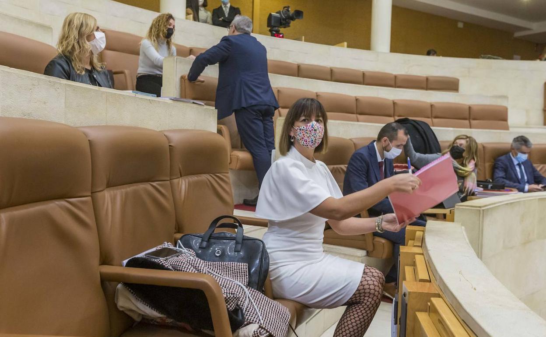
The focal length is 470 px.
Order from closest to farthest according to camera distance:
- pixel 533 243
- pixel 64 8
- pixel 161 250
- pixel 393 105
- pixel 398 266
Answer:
pixel 161 250, pixel 398 266, pixel 533 243, pixel 64 8, pixel 393 105

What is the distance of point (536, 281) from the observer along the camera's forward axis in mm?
2844

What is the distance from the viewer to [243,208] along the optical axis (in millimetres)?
3242

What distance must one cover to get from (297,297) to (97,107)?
0.92 meters

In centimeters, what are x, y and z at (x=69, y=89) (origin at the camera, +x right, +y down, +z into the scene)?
(-63, -25, 146)

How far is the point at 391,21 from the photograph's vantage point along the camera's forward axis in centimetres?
1116

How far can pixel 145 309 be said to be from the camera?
119cm

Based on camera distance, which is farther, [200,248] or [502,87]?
[502,87]

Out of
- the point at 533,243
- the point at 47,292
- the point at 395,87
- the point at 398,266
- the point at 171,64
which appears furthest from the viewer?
the point at 395,87

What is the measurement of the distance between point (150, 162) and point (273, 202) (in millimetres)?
424

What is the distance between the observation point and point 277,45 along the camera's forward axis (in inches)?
261

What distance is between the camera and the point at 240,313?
3.85 ft

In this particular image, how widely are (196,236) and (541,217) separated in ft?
7.35

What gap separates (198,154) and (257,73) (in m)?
1.38

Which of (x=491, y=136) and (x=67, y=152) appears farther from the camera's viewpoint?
(x=491, y=136)

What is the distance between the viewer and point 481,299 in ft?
3.10

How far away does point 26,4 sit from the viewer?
13.7 ft

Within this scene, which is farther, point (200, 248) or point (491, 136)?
point (491, 136)

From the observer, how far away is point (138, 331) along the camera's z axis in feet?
3.98

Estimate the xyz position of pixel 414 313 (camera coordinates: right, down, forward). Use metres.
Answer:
(0.33, 0.33, 1.08)

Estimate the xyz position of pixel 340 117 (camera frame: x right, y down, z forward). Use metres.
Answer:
(0.72, -0.54, 5.00)

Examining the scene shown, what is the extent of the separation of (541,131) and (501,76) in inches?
73.7

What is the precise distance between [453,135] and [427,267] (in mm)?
3391
